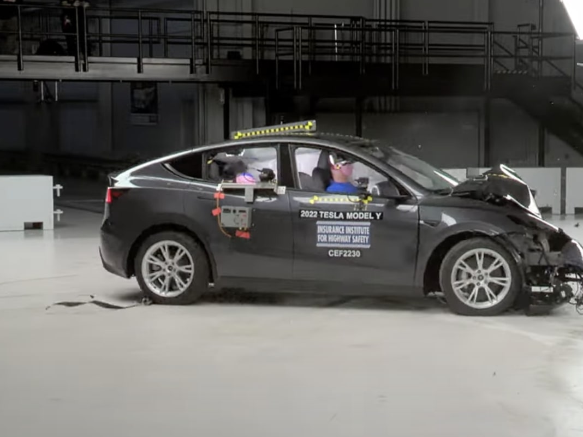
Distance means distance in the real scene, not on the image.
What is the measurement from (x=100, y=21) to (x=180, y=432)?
2323 cm

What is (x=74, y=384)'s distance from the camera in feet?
21.8

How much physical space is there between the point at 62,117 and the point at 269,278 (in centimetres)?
2505

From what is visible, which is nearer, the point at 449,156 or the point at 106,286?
the point at 106,286

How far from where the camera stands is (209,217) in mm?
9290

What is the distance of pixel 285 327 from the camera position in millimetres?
8511

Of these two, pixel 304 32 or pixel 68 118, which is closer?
pixel 304 32

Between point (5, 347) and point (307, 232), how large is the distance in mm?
2659

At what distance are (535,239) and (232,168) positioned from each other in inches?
106

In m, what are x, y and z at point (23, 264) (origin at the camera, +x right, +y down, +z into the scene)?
(-3.08, 0.53, 12.51)

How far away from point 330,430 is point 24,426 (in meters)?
1.61

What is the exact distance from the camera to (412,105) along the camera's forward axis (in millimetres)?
24988

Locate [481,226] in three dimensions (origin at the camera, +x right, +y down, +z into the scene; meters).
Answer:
(1.53, 0.07, 8.63)

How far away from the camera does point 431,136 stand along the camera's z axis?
82.7ft

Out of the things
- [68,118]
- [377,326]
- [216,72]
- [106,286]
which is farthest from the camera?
[68,118]

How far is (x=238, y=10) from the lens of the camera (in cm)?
2394

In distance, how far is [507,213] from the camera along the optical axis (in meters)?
8.71

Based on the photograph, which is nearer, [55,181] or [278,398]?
[278,398]

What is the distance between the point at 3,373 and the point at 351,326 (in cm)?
281

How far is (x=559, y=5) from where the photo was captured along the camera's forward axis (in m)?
24.9

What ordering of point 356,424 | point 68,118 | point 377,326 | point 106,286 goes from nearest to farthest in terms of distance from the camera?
point 356,424 < point 377,326 < point 106,286 < point 68,118

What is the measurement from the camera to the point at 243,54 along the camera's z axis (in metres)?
24.1

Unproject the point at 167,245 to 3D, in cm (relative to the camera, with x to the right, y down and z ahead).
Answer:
(-108, 24, 943)
